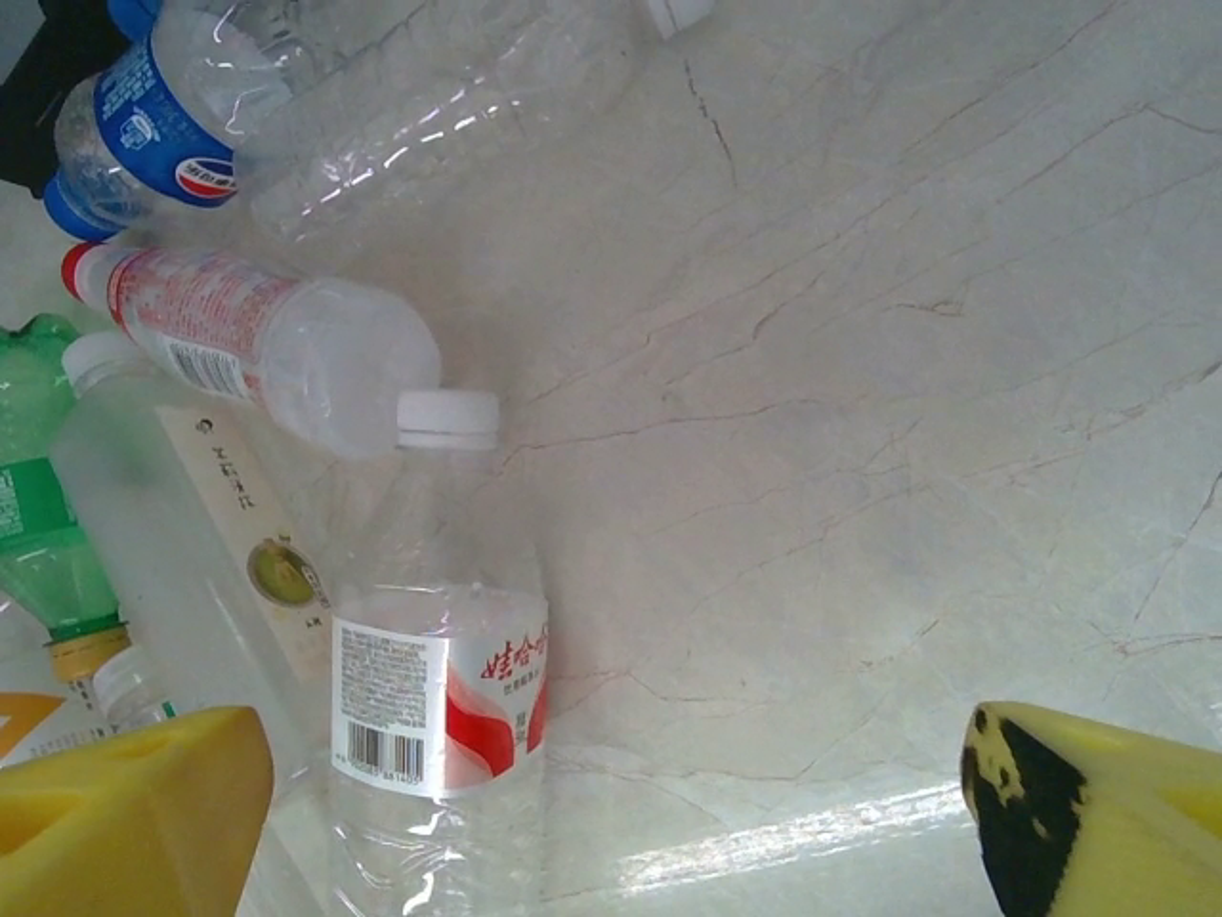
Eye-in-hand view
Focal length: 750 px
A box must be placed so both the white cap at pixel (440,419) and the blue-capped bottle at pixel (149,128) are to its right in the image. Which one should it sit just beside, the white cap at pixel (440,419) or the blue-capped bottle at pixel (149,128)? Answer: the blue-capped bottle
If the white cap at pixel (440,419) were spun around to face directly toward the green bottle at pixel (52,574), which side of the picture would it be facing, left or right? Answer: left
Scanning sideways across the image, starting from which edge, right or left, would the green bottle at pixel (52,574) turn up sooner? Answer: left
